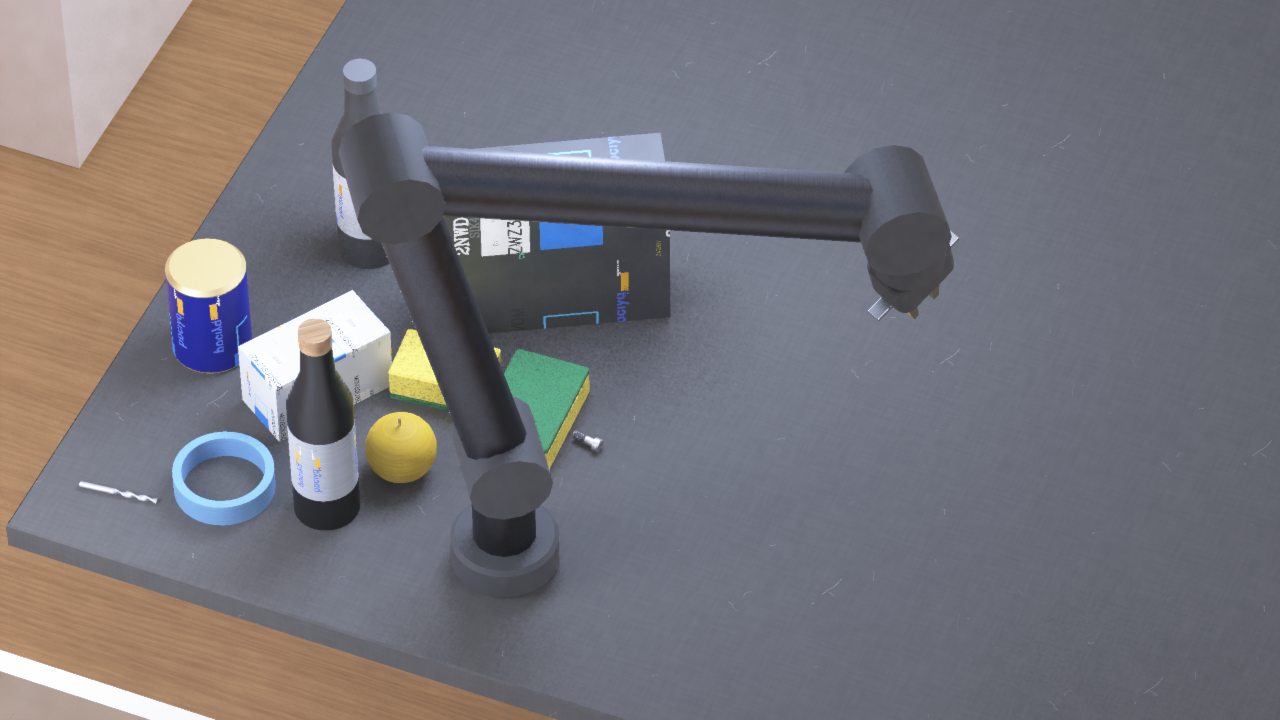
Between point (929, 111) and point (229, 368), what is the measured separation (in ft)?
2.42

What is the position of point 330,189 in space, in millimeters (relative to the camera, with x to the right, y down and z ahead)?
(-294, -162, 5532)

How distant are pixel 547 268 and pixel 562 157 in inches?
20.55

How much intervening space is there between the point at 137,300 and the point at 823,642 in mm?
1501

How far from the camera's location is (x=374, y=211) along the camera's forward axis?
4.80 m

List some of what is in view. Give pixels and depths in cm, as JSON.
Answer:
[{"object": "box", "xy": [280, 359], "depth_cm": 528.3}, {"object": "can", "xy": [208, 304], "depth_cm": 529.9}]

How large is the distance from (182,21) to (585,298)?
1467mm

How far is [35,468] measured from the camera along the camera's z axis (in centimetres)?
626.0

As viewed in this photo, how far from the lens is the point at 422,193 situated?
4797 mm

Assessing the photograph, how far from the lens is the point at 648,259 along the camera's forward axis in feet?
17.57

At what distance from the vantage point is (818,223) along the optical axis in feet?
15.86

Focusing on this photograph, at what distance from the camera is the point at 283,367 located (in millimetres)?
5276

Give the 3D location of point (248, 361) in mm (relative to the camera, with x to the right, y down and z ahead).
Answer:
(-355, 1, 5289)

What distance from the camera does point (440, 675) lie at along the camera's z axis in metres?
5.15

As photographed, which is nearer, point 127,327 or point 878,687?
point 878,687

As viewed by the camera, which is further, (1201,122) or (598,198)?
(1201,122)

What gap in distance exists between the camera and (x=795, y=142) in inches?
219.29

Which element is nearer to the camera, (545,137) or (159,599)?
(545,137)
